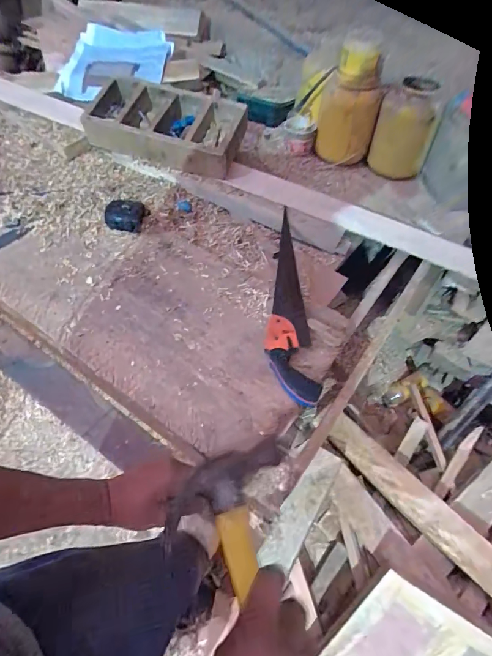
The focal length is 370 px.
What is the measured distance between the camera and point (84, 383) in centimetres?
103.2

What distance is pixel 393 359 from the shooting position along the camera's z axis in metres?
1.225

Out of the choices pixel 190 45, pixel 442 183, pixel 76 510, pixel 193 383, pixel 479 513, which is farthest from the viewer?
pixel 190 45

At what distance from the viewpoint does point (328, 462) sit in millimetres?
884

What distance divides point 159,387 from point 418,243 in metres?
0.690

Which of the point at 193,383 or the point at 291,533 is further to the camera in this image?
the point at 291,533

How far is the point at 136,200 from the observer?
2.901 ft

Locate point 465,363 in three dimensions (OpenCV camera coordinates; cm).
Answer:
(60.6, 9.9, 103.0)

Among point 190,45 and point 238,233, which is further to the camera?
point 190,45

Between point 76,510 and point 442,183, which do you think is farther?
point 442,183

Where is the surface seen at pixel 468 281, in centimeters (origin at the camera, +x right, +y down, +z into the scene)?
(53.7, -11.2, 90.2)

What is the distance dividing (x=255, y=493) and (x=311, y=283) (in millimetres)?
441

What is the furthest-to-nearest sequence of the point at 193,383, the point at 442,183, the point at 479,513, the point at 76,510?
1. the point at 442,183
2. the point at 479,513
3. the point at 193,383
4. the point at 76,510

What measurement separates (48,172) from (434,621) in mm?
1318

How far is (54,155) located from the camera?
99.0 cm

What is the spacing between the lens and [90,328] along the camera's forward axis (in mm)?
678

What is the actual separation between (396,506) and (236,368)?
1.806 feet

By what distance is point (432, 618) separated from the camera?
0.689m

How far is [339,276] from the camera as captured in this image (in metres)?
0.833

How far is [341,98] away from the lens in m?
0.969

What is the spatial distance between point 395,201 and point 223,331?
676 mm

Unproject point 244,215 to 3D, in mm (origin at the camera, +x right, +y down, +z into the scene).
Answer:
(-4, -272, 906)

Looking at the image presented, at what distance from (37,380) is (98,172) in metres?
0.581
